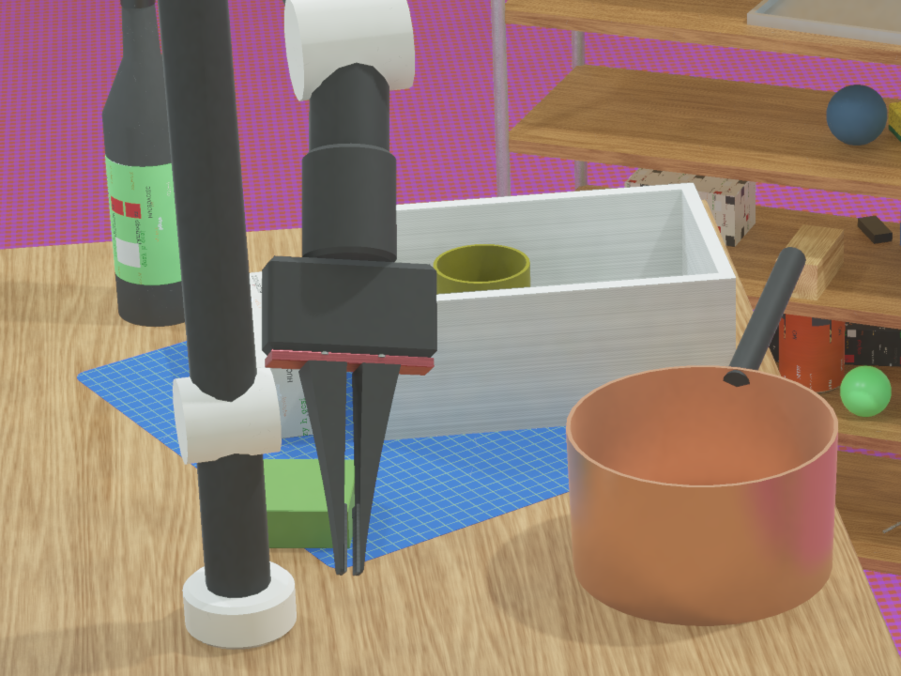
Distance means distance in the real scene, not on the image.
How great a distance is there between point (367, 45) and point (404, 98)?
3.246 m

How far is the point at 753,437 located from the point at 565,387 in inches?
8.07

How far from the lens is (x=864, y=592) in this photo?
2.567 metres

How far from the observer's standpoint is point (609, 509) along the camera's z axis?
99.29 inches

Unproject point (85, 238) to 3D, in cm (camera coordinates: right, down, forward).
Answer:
(-50.7, -13.9, 486.2)

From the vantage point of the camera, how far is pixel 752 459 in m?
2.676

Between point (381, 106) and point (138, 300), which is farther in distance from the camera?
point (138, 300)

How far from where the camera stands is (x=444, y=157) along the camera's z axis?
5085 mm

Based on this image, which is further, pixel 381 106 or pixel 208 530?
pixel 208 530

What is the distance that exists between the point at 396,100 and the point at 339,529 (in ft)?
10.872

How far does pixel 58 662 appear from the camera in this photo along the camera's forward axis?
8.256 ft

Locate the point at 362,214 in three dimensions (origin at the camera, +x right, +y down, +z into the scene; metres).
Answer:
(-0.051, -0.072, 2.041)

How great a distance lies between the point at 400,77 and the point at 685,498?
1.718 feet

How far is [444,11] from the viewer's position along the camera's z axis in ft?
18.532

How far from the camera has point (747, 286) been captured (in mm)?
3865

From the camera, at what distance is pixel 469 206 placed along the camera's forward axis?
115.94 inches

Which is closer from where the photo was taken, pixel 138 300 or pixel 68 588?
pixel 68 588
